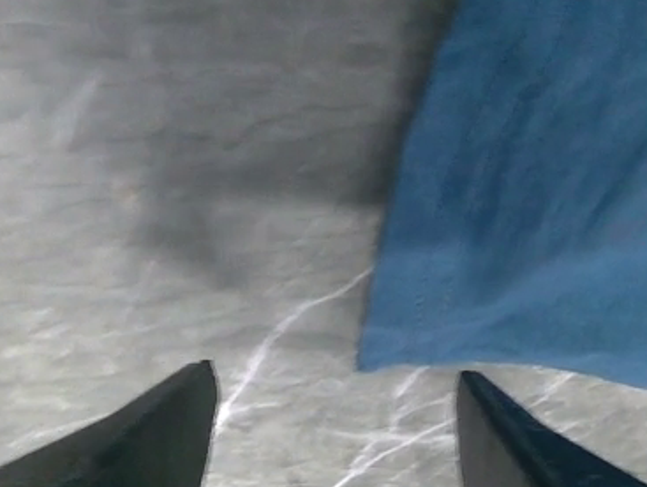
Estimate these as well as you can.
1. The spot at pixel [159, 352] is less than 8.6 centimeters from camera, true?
no
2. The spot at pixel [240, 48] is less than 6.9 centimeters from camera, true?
no
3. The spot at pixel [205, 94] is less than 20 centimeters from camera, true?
yes
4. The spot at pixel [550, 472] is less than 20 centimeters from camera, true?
yes
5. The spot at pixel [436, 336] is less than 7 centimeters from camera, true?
no
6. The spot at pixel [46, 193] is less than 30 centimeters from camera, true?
yes
